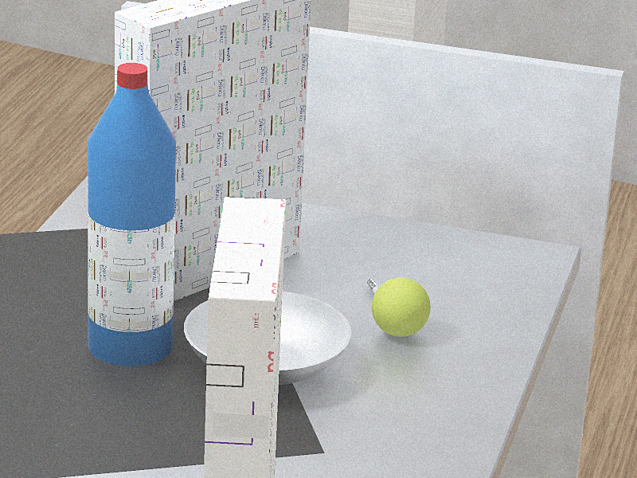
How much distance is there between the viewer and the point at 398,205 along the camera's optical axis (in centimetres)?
274.3

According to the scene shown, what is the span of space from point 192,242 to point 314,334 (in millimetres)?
179

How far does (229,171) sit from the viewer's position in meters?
2.378

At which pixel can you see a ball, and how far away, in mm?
(400, 307), 2304 mm

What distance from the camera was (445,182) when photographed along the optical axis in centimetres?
271.2

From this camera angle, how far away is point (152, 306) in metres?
2.236

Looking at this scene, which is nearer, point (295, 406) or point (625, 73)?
point (295, 406)

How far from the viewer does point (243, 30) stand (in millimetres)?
2316

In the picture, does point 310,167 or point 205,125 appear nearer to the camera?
point 205,125

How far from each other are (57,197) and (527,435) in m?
1.876

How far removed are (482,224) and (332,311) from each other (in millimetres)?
473

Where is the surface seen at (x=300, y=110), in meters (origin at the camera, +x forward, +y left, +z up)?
(2.424, 0.020, 0.142)

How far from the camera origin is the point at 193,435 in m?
2.142

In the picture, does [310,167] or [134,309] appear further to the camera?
[310,167]

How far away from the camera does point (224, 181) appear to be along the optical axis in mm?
2377

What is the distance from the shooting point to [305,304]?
232.1cm

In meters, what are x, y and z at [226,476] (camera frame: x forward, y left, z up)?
(1.845, 0.077, -0.199)

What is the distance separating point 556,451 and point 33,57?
263.2 cm

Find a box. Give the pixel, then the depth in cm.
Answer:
(224, 111), 233.9 cm
